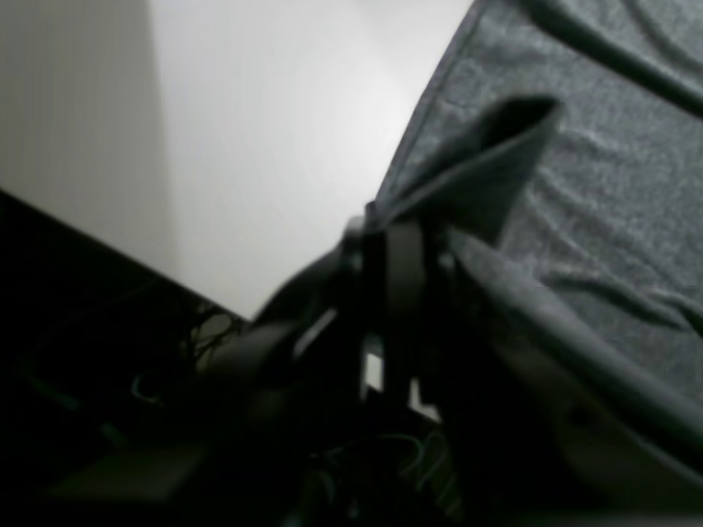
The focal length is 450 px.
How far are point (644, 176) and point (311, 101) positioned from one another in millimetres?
238

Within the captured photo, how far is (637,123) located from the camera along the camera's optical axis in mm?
310

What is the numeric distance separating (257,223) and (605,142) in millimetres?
242

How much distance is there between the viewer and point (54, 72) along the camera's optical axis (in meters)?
0.213

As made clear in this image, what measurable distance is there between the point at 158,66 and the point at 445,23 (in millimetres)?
166

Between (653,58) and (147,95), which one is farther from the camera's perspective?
(653,58)

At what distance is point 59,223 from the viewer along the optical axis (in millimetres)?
208

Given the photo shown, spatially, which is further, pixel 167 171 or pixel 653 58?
pixel 653 58

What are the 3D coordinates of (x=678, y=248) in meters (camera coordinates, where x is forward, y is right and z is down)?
(0.304, 0.235, -0.011)

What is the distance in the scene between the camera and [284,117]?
0.239 meters

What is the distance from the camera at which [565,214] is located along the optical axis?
282 millimetres

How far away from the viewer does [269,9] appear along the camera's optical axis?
0.795ft

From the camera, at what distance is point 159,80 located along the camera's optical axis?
0.224 meters

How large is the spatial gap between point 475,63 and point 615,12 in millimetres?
128

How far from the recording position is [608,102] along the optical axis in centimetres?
30.5

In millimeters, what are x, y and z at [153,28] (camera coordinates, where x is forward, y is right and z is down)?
(226, -96, -114)

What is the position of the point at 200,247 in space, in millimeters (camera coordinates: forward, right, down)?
(219, -71, -8)

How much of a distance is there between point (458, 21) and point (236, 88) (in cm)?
14.4

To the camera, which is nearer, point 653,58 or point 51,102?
point 51,102

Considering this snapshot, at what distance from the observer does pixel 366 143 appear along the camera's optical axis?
25.0 centimetres

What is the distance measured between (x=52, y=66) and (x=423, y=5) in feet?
0.651
